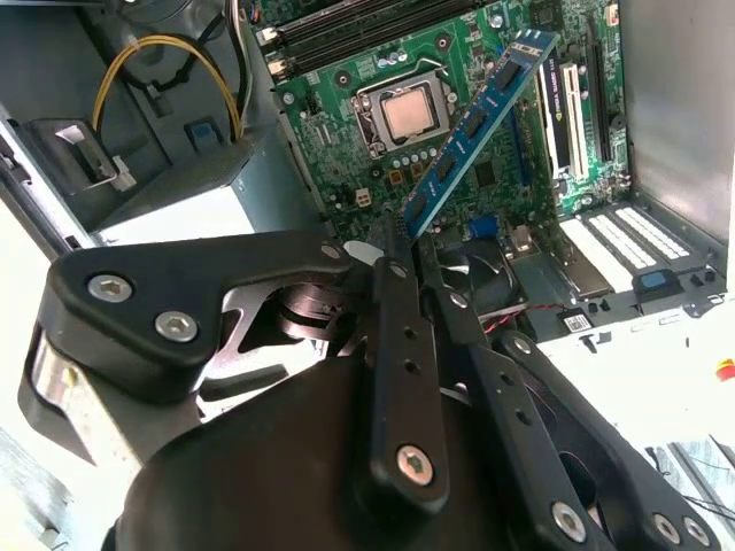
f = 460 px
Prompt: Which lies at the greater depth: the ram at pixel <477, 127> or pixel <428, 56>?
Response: pixel <428, 56>

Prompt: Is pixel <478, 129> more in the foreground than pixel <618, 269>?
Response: yep

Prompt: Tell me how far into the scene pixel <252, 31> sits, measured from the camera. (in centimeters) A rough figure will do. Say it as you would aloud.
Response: thirty-two centimetres

